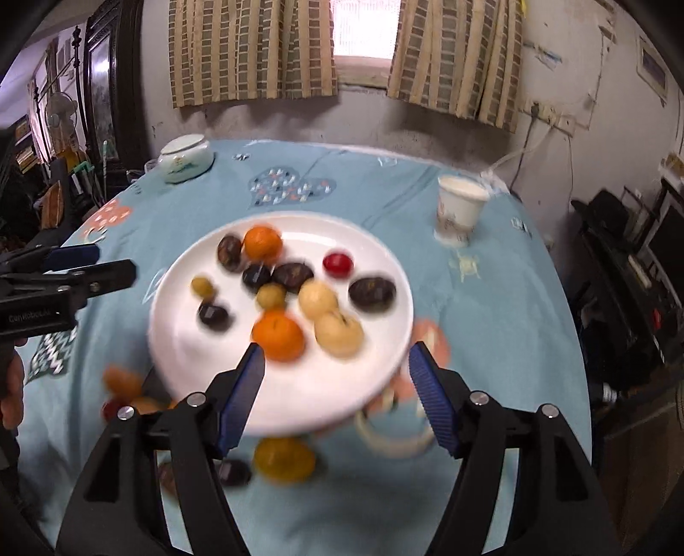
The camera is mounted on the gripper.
### What's the distance to the surface at <340, 250> from the camera position? Use meters.
0.28 meters

### Tell me the distance from the camera to the surface at <482, 87>. Use meters.
0.58 meters

### Which is nearer to the camera, would you say: the surface at <392, 410> or the surface at <126, 173>?
the surface at <392, 410>

### I want to know how far the surface at <392, 410> is from the surface at <375, 137>. Use meters.
1.04 meters

### Now find how far the surface at <340, 250> is from the surface at <336, 478>. Use meters.
0.22 meters

### Let me check the distance from the surface at <204, 152> to the surface at <126, 173>. Use meters.
1.18 meters

### Between the surface at <336, 478> and the surface at <204, 152>, which is further from where the shot was taken?
the surface at <204, 152>

